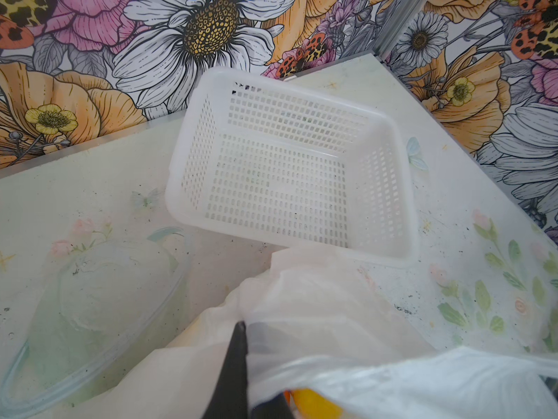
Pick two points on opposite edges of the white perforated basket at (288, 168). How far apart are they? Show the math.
Actual size ≈ 35.6 cm
Opposite edges: (178, 140), (412, 191)
Size in the image = √((412 − 178)² + (191 − 140)²) = 239 px
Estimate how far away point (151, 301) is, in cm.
33.5
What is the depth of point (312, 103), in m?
0.42
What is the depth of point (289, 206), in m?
0.43
